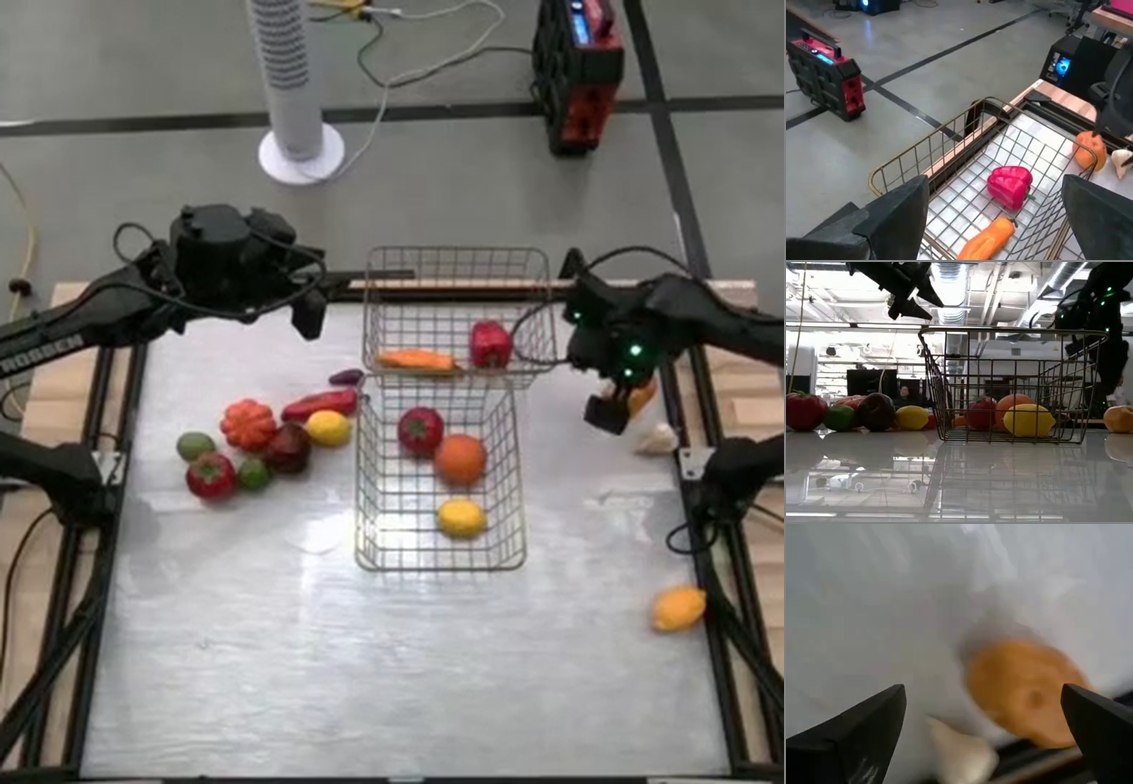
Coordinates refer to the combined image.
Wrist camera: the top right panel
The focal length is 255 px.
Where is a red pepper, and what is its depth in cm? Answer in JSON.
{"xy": [1011, 186], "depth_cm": 42.1}
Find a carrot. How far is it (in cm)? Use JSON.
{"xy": [986, 240], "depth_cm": 35.9}
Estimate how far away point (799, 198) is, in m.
1.268
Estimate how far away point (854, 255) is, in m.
0.053
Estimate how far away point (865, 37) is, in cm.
255.5
